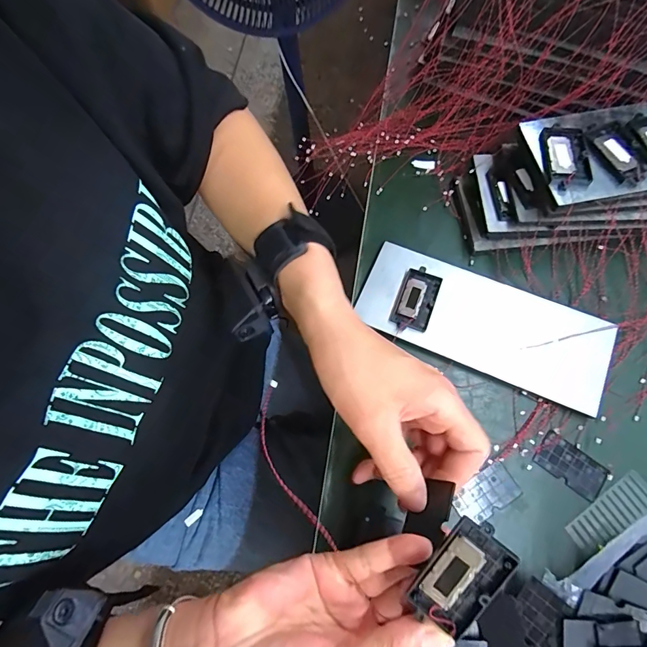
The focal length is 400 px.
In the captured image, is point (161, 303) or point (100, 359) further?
point (161, 303)

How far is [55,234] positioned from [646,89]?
46.2 centimetres

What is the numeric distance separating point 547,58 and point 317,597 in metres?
0.450

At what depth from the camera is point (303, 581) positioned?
0.224 m

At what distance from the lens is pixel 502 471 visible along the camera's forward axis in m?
0.300

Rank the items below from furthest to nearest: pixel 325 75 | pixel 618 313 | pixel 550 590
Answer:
1. pixel 325 75
2. pixel 618 313
3. pixel 550 590

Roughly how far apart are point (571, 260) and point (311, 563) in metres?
0.313

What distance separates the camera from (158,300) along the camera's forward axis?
27.2cm

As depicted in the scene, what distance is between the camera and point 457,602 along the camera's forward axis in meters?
0.198

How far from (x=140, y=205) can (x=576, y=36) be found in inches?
14.29

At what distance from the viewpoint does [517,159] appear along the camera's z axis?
33.4cm

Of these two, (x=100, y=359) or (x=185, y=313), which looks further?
(x=185, y=313)

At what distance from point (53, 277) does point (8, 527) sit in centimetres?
13.0

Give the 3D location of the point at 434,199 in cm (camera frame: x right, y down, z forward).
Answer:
(10.4, -11.7, 37.8)

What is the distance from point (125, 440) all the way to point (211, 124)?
0.240m

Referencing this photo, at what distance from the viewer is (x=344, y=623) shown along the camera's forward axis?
22.7cm

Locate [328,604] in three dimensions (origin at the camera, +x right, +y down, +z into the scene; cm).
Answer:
(0.3, 16.0, 22.8)

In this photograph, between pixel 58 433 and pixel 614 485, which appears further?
pixel 614 485

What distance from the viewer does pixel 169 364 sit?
28.6 cm

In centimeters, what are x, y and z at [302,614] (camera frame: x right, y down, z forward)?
(-1.2, 15.9, 21.9)

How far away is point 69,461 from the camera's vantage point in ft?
0.743

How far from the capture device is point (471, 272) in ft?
1.130

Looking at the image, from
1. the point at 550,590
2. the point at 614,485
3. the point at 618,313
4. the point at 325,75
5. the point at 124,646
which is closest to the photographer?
the point at 124,646
